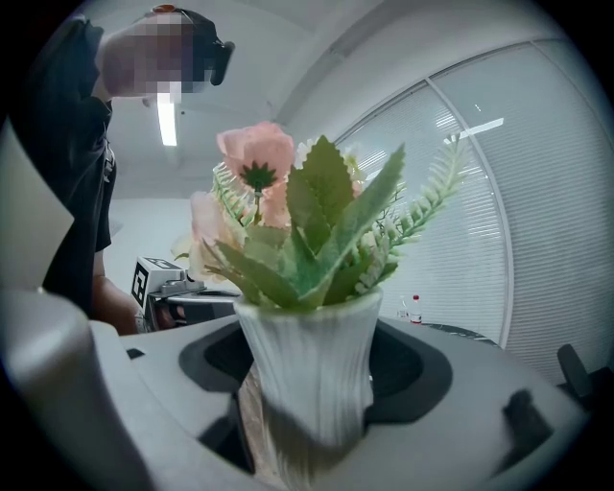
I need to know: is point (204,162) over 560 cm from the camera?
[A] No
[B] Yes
[A] No
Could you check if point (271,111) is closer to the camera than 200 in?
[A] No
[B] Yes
[B] Yes
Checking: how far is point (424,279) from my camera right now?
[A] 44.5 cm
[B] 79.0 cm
[B] 79.0 cm
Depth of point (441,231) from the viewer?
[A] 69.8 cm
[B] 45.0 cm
[A] 69.8 cm
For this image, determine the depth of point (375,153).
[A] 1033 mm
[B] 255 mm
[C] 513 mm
[A] 1033 mm
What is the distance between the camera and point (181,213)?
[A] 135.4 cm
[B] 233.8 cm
[B] 233.8 cm
